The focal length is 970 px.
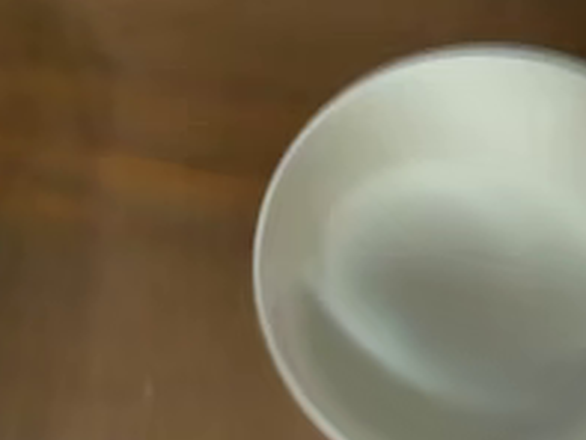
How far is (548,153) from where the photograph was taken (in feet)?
0.967

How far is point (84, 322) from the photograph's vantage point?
0.290 metres

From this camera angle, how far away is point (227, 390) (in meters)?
0.285

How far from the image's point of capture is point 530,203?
306 mm

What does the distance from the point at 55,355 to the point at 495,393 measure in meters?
0.130

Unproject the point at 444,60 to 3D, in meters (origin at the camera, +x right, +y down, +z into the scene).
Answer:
(0.038, -0.041, 0.268)

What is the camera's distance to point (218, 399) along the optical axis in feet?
0.931

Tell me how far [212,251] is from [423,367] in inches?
2.82

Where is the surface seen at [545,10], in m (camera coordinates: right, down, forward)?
(0.078, -0.066, 0.332)

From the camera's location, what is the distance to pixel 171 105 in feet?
1.037

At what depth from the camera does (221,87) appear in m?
0.319

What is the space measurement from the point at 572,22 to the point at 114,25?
147 millimetres

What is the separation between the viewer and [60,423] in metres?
0.279

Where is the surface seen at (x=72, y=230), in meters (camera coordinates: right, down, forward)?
(-0.070, 0.003, 0.300)

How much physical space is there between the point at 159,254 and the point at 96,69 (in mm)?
68

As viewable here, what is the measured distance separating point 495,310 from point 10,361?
14.6 cm

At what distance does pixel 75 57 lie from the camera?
0.321 meters
